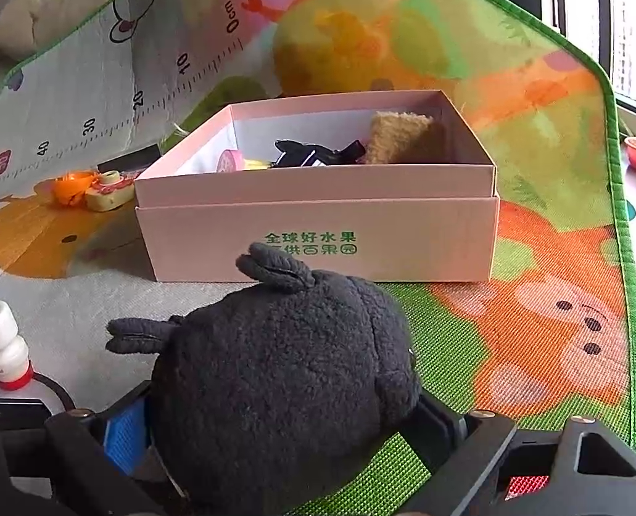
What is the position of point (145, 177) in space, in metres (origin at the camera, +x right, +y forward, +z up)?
(-0.100, 0.253, 0.048)

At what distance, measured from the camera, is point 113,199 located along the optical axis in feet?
1.285

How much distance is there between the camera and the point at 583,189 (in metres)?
0.330

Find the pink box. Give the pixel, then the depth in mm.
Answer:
(322, 233), 244 mm

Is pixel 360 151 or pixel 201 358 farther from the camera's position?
pixel 360 151

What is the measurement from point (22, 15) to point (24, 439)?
4.164 feet

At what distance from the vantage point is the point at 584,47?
2.763 meters

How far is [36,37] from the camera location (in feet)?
2.967

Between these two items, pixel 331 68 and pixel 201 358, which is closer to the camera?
pixel 201 358

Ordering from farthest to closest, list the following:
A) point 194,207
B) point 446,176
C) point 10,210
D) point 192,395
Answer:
point 10,210 > point 194,207 > point 446,176 > point 192,395

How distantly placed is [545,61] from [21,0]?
4.063ft

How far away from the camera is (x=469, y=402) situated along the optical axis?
0.588ft

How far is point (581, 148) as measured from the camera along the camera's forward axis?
0.357m

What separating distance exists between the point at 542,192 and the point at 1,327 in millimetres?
378

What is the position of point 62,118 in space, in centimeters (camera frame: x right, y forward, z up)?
(-43.2, 67.8, 24.7)

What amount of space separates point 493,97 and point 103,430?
0.431m

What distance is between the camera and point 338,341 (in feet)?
0.364

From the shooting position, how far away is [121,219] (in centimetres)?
36.9
